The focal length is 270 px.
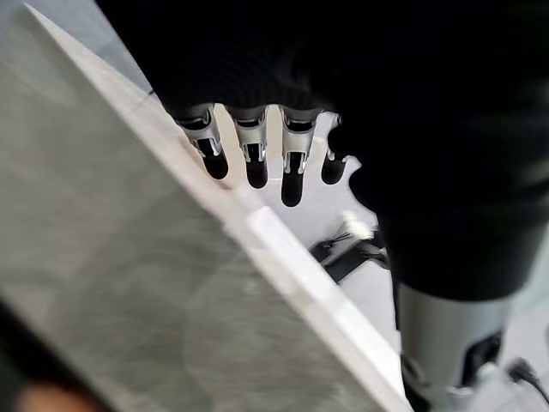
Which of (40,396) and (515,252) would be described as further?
(40,396)

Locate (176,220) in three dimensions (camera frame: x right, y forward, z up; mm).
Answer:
(-80, 203, 2)

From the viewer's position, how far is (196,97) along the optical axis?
79 mm

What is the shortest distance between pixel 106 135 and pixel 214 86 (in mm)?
166

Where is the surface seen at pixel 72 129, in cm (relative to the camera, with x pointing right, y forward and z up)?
(-15.5, 19.6, 7.0)

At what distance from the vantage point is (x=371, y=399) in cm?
21.6

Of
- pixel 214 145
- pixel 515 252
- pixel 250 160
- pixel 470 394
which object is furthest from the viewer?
pixel 250 160

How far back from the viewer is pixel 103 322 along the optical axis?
21.3 cm

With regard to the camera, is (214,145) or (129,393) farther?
(129,393)

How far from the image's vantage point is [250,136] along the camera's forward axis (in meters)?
0.173

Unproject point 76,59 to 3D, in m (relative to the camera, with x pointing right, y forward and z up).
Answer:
(-0.151, 0.193, 0.121)

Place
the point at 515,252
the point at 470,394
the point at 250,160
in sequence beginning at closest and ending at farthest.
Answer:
the point at 515,252 < the point at 470,394 < the point at 250,160

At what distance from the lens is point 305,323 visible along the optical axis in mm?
212

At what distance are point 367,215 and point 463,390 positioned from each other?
546 mm

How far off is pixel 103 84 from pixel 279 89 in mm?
194

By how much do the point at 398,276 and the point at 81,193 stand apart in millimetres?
225

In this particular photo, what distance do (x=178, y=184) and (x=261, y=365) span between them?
0.516 feet

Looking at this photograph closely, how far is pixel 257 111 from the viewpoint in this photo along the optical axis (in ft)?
0.477

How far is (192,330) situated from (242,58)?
203 mm

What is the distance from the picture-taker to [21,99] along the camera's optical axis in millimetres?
194

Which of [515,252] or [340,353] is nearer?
[515,252]

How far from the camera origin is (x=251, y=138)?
0.175 meters

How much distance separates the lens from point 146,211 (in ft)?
0.665
